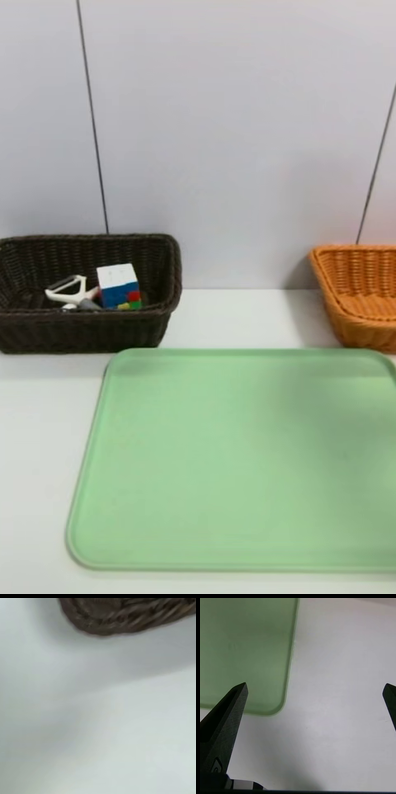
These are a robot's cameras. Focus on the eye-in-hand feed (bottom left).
From the viewpoint of this photo, point (x=87, y=712) is thirty-four centimetres away.
Point (x=147, y=792) is at a depth of thirty-two centimetres.
The camera is separated from point (x=159, y=643) by thirty-four centimetres.
The segment joining point (x=72, y=716) and point (x=147, y=792) has a length of ten centimetres.
